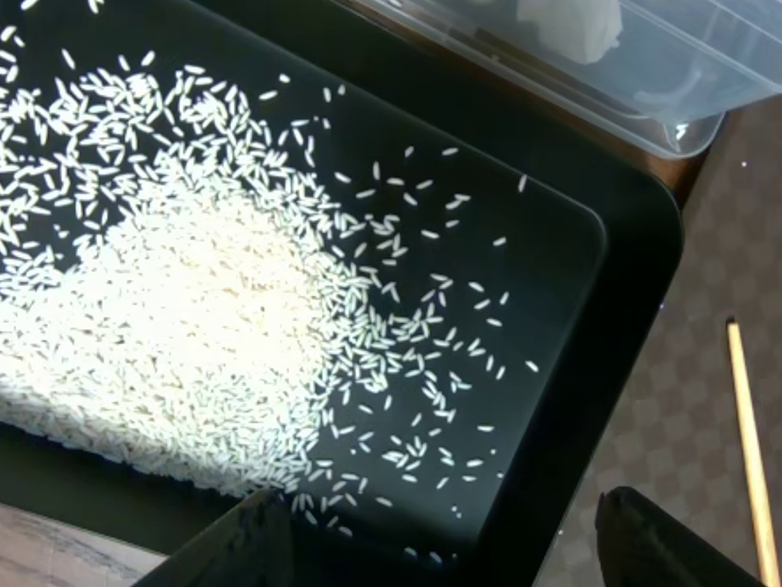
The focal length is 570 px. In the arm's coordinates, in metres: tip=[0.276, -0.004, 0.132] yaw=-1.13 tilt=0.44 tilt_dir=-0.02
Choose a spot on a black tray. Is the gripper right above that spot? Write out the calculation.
Black tray: pixel (594, 224)
Going straight down, the gripper lands at: (364, 378)
Offset right in the image ≈ 0.097 m
Offset up in the image ≈ 0.064 m
Image right, in the arm's axes = (cos(yaw), sin(yaw)) = (cos(-1.13), sin(-1.13)) = (0.427, -0.904)
Image up, in the arm's axes = (-sin(yaw), cos(yaw)) = (0.904, 0.427)
Move = offset right * image right + offset up * image up = 0.097 * (0.427, -0.904) + 0.064 * (0.904, 0.427) = (0.099, -0.060) m
New position = tip + move = (0.276, -0.004) + (0.099, -0.060) = (0.375, -0.064) m
Length of the move = sqrt(0.099^2 + (-0.060)^2) = 0.116 m
Lined up (within 0.02 m)? 0.116 >= 0.02, so no
